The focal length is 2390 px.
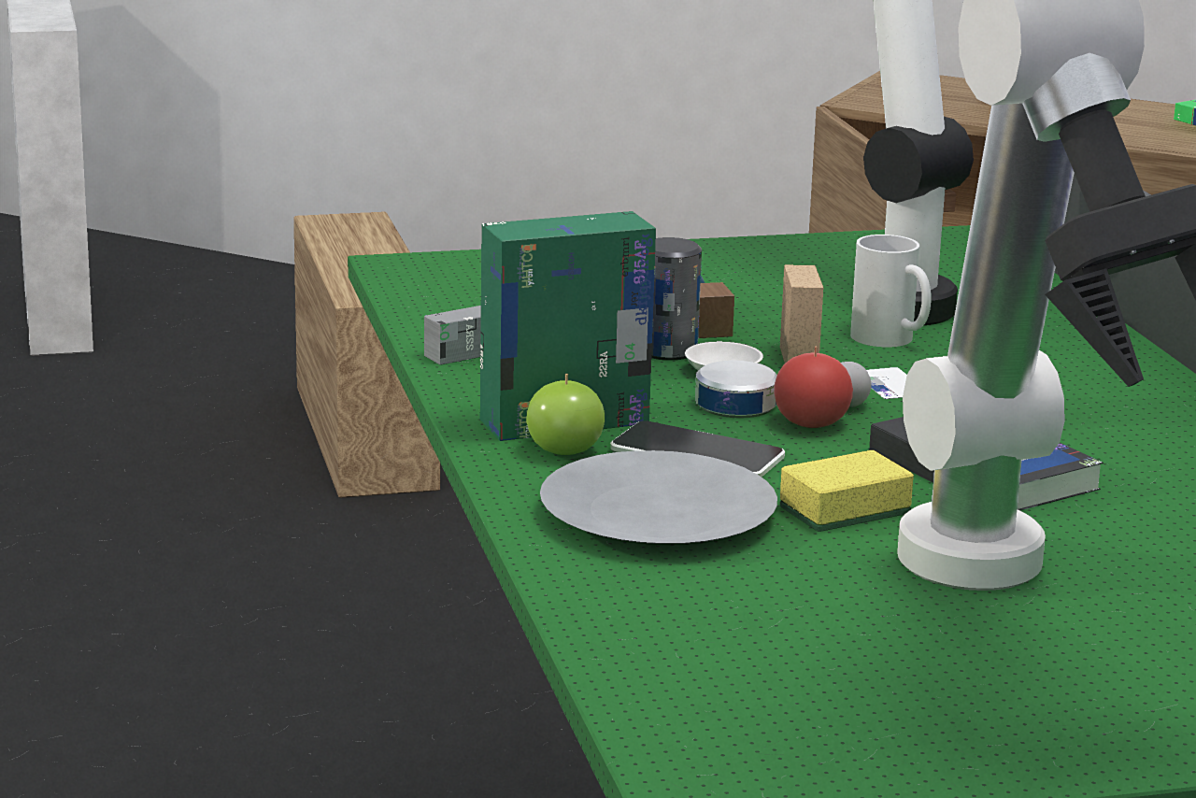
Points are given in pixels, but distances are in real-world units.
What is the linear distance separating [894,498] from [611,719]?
1.586 feet

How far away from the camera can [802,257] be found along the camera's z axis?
9.757 feet

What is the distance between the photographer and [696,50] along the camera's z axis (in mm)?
5255

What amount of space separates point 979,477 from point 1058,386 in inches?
4.05

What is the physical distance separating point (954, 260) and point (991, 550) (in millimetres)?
971

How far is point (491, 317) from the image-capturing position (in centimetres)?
235.1

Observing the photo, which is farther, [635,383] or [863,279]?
[863,279]

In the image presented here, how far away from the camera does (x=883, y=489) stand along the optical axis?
7.209 ft

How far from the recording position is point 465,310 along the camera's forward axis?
102.33 inches

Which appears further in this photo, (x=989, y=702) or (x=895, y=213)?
(x=895, y=213)

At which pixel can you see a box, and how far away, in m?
[801,311], 2.556 m

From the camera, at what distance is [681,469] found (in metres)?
2.279

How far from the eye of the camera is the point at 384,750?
142.67 inches

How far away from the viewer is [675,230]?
17.762 ft

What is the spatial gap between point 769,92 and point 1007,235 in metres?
3.301

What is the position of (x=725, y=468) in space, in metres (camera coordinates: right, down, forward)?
(0.121, 0.066, 2.271)

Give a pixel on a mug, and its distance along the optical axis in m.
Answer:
(888, 291), 2.641 m

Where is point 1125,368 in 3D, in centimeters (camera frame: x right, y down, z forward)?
(38.7, -2.2, 175.6)

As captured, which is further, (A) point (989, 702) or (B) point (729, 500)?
(B) point (729, 500)
